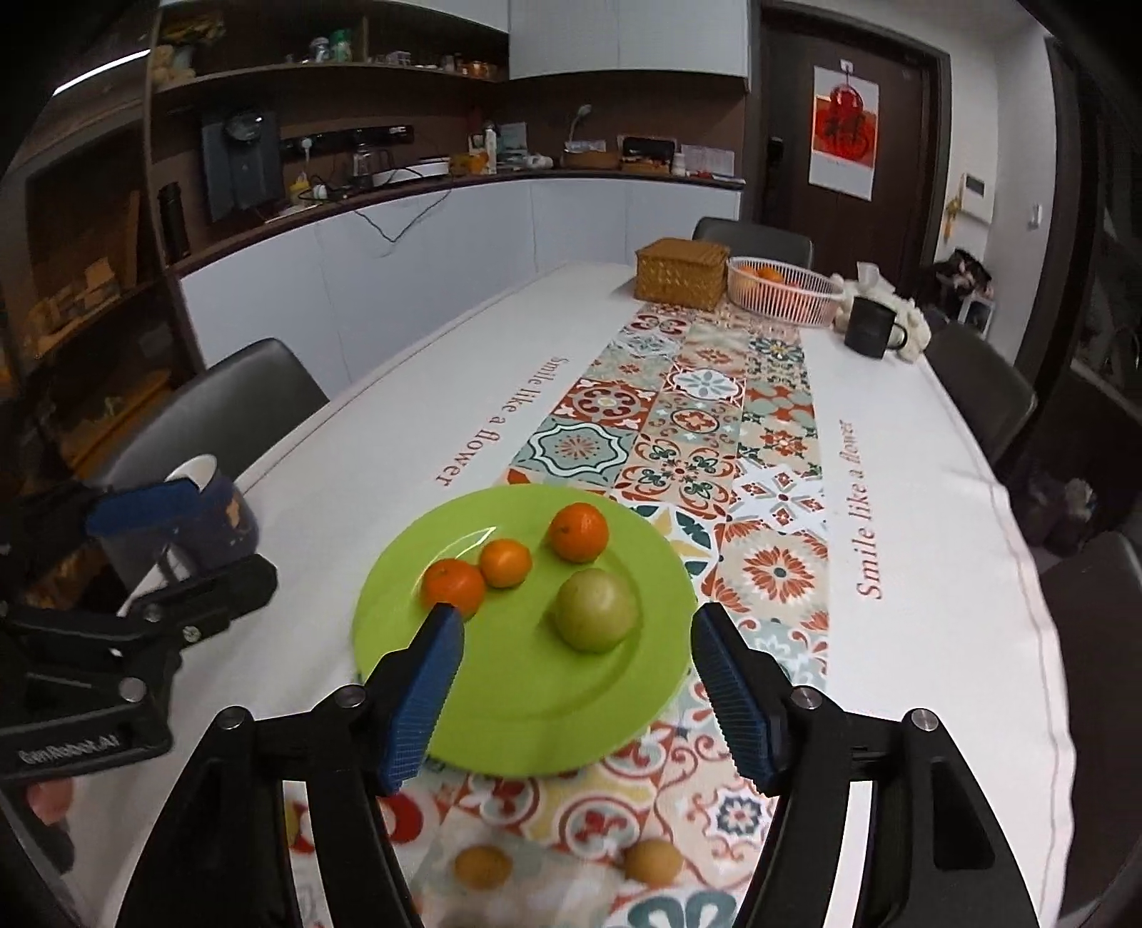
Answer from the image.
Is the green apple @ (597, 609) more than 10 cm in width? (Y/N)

N

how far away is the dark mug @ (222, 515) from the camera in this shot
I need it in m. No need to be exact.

0.27 m

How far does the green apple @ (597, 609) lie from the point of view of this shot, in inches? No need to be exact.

9 in

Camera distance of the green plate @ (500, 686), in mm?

241 mm

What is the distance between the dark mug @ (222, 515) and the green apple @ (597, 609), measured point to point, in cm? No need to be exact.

31 cm

